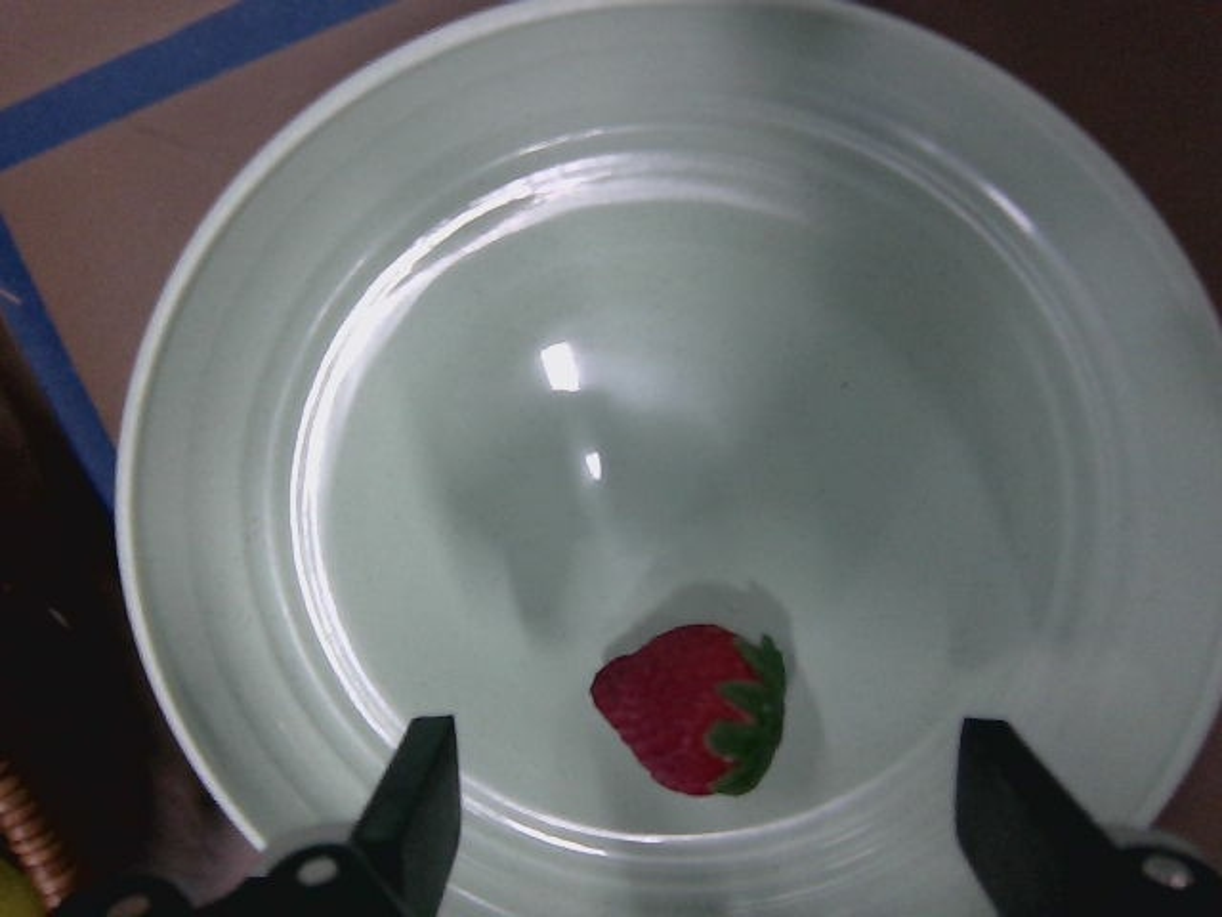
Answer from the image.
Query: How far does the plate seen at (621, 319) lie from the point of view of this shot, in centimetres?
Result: The depth is 16.2 centimetres.
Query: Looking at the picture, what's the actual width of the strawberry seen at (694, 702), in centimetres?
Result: I'd estimate 3.6 centimetres.
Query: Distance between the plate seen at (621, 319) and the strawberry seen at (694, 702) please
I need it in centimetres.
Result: About 7.1 centimetres apart.
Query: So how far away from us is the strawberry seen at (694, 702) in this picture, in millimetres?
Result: Estimated at 162 millimetres.
